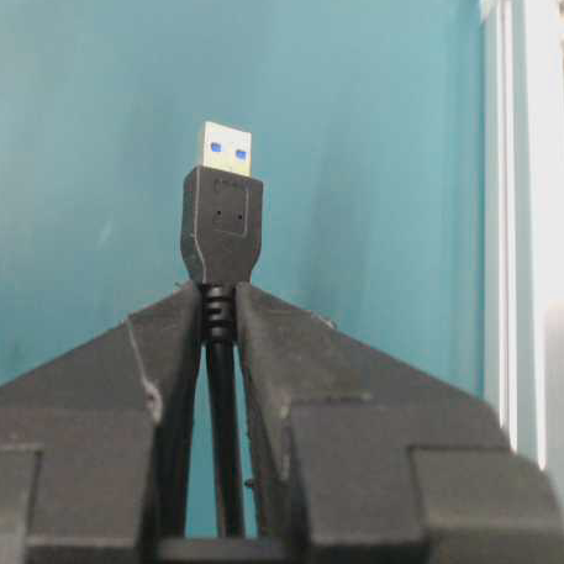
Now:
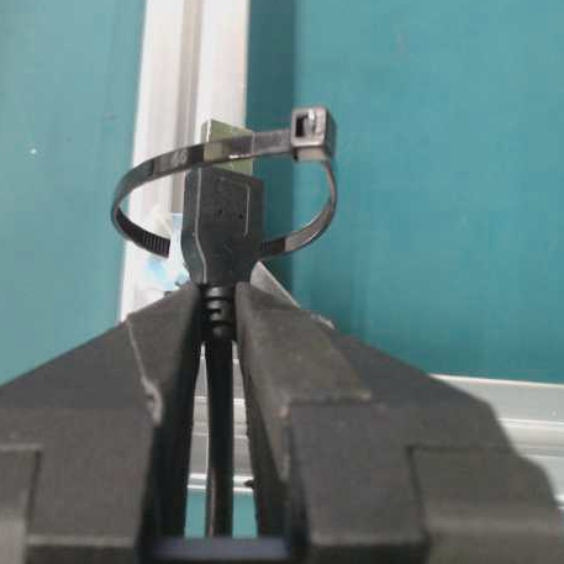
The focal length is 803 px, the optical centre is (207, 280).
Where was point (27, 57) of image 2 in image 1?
out of view
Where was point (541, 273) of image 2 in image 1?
out of view
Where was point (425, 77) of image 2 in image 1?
out of view
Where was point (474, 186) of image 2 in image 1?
out of view
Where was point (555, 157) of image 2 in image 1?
out of view
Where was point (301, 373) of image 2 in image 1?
on the gripper
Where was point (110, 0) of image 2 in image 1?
hidden
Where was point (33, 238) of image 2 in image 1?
out of view
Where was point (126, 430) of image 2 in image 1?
on the gripper
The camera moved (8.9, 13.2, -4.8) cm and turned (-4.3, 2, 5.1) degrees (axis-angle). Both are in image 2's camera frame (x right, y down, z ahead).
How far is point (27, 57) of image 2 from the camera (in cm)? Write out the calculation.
Match in image 1: out of view, so can't triangulate
Estimated depth ≈ 25.4 cm
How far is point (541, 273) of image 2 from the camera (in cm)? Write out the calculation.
Match in image 1: out of view, so can't triangulate
Estimated depth ≈ 25.5 cm
